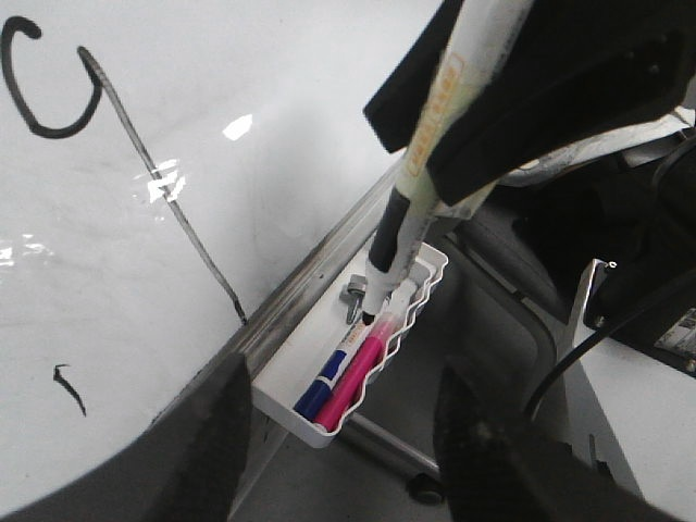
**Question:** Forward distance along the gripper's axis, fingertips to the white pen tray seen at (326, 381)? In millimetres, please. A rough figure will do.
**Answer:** ~251 mm.

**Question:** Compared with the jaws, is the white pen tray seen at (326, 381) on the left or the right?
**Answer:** Left.

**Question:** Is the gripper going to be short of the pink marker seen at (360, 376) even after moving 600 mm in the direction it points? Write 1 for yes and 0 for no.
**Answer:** 0

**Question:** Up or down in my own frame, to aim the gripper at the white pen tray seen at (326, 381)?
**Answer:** Down.

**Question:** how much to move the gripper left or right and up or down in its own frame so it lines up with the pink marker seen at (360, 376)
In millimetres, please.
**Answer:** Right: 13 mm, down: 180 mm.

